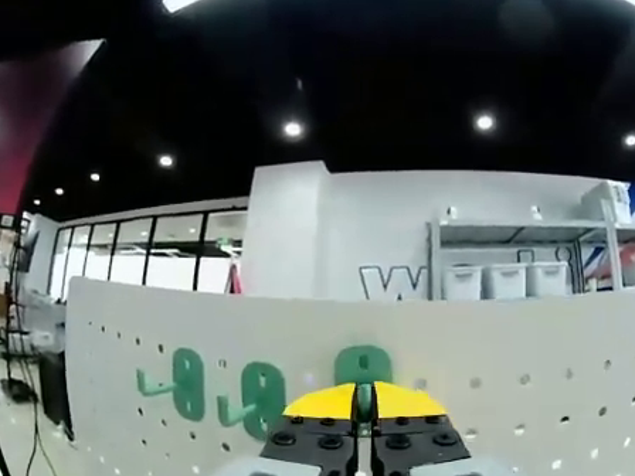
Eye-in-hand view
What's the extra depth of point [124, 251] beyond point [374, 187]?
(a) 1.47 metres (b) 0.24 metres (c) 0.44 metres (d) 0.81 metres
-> (a) 1.47 metres
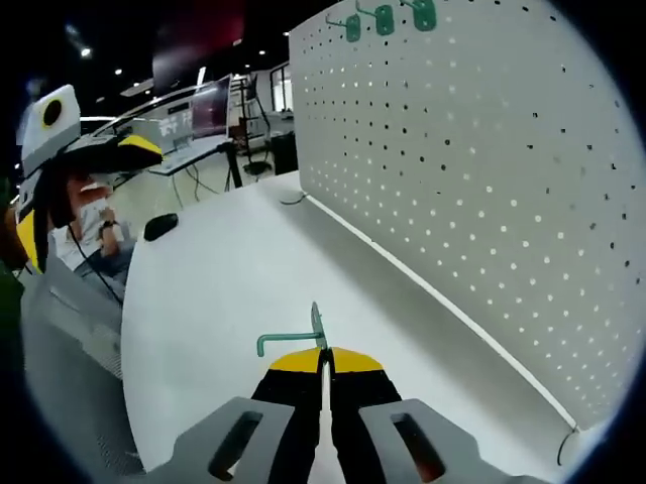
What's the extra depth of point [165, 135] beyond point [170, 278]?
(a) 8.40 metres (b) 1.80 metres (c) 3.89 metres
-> (c) 3.89 metres
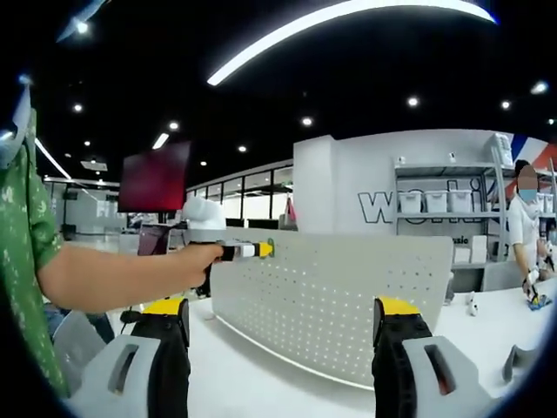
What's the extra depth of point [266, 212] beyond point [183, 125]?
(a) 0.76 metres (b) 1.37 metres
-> (b) 1.37 metres
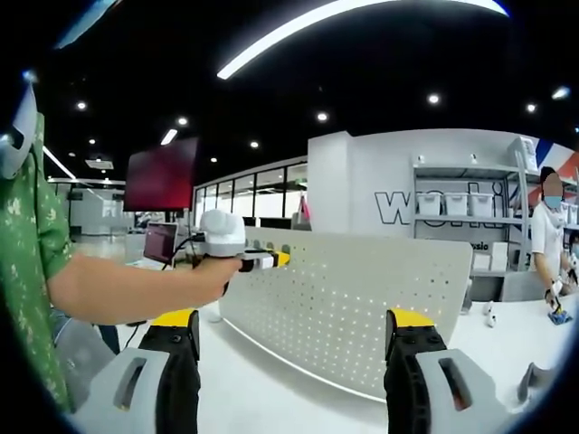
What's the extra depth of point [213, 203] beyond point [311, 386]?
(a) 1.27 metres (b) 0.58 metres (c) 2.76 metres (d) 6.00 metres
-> (d) 6.00 metres
